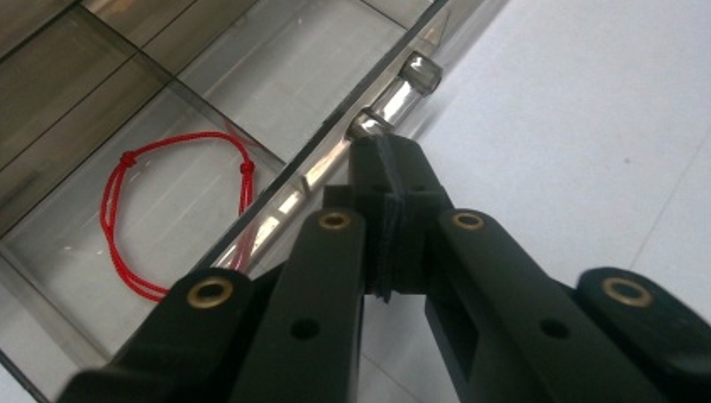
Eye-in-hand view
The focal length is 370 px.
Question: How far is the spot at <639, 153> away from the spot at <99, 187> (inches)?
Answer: 7.0

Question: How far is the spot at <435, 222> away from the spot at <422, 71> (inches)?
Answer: 2.0

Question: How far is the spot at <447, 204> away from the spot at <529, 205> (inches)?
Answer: 1.8

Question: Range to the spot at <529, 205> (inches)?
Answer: 4.5

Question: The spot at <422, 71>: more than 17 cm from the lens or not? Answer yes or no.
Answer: no

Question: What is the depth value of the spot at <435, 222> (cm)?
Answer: 7.9

